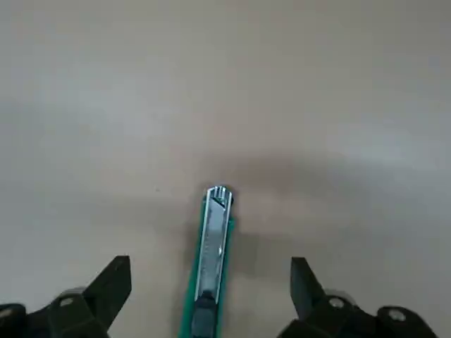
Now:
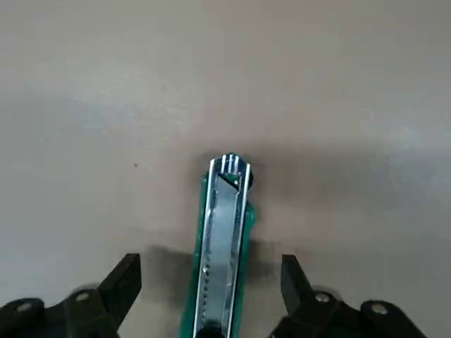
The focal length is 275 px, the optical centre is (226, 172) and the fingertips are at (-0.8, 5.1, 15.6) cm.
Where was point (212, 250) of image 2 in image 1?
[208, 243]
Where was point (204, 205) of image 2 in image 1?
[203, 218]
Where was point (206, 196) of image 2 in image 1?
[204, 212]
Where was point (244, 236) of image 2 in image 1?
[227, 237]
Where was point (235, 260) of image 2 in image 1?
[222, 251]
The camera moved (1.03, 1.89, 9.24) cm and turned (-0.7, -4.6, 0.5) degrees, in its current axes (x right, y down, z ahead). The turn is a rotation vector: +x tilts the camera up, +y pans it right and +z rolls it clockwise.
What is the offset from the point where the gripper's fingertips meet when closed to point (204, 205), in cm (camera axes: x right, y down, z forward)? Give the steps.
Match in image 1: (203, 218)
Lens distortion: small
Without the rotation = (203, 218) rotated by (0.7, 4.6, -0.5) degrees = (226, 215)
Disparity in x = 226 - 204 = 22 px
Pixels from centre = 226 - 226 = 0 px
Depth = (focal length * move right - pixels from centre * move ahead) / disparity = (275 * 1.03 - 0 * 9.24) / 22 = (283.25 - 0) / 22 = 283.25 / 22 = 12.9 cm
Right of the camera = (x - centre x) * depth / focal length = (204 - 226) * 12.9 / 275 = -1.0 cm
Down from the camera = (y - centre y) * depth / focal length = (205 - 172) * 12.9 / 275 = 1.5 cm
From the fingertips = (right, down, depth) - fingertips = (-1.0, 1.5, 12.9) - (-0.8, 5.1, 15.6) = (-0.2, -3.6, -2.7) cm
If I closed now, would that point be between the fingertips? no
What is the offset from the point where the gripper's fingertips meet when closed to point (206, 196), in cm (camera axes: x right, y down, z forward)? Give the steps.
Match in image 1: (204, 212)
Lens distortion: small
Without the rotation = (204, 212) rotated by (0.7, 4.6, -0.5) degrees = (226, 209)
Disparity in x = 226 - 206 = 20 px
Pixels from centre = 226 - 226 = 0 px
Depth = (focal length * move right - pixels from centre * move ahead) / disparity = (275 * 1.03 - 0 * 9.24) / 20 = (283.25 - 0) / 20 = 283.25 / 20 = 14.2 cm
Right of the camera = (x - centre x) * depth / focal length = (206 - 226) * 14.2 / 275 = -1.0 cm
Down from the camera = (y - centre y) * depth / focal length = (196 - 172) * 14.2 / 275 = 1.2 cm
From the fingertips = (right, down, depth) - fingertips = (-1.0, 1.2, 14.2) - (-0.8, 5.1, 15.6) = (-0.2, -3.9, -1.4) cm
If I closed now, would that point be between the fingertips? no
